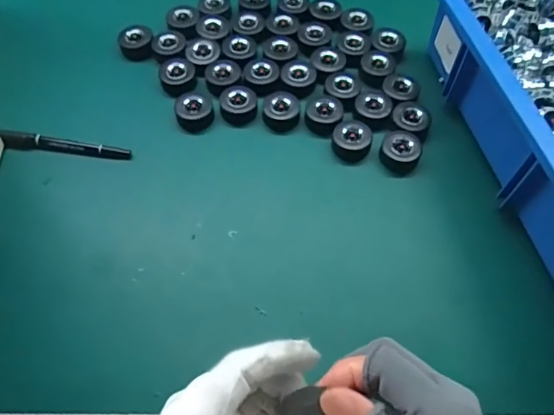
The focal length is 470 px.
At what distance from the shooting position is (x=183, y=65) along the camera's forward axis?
48.2cm

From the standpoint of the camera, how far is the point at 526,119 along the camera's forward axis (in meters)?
0.36

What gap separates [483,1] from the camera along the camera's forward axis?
0.43 metres

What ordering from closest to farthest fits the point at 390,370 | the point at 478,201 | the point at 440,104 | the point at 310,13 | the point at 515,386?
the point at 390,370, the point at 515,386, the point at 478,201, the point at 440,104, the point at 310,13

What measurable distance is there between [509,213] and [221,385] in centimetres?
29.6

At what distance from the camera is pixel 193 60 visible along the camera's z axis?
0.49 meters

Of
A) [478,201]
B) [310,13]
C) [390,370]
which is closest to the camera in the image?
[390,370]

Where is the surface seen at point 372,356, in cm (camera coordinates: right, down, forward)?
(5.4, 8.4, 26.2)

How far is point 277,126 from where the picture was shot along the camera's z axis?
464 millimetres

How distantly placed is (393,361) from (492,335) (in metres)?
0.17

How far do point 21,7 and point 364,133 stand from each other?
44.3cm

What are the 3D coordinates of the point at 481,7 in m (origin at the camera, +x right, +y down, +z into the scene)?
(0.188, -0.184, 0.427)

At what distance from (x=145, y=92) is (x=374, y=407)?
14.91 inches

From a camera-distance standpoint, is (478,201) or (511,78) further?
(478,201)

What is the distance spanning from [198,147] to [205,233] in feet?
0.32

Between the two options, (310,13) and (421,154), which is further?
(310,13)

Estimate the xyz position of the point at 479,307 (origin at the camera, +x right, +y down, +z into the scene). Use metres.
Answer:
(0.172, 0.085, 0.395)

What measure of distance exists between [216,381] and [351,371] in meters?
0.08

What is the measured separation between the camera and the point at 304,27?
517 mm

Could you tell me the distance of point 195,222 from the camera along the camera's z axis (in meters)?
0.42

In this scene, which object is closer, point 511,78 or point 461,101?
point 511,78

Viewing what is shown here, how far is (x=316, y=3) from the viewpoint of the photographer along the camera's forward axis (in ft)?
1.75

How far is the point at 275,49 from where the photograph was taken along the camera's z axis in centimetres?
50.0
